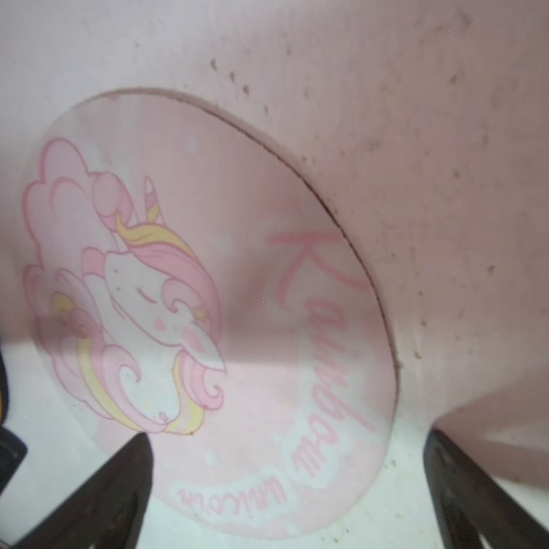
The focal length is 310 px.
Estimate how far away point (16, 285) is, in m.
0.159
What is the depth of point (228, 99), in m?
0.086
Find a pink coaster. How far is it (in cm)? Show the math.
Position in the image: (210, 328)
Opposite edges: (63, 116), (343, 515)
Size in pixels = sqrt((343 - 63)^2 + (515 - 116)^2) = 487 px
True size: about 17.5 cm
Distance = focal length * true size / size in pixels = 310 * 17.5 / 487 = 11.1 cm
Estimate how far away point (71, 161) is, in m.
0.116
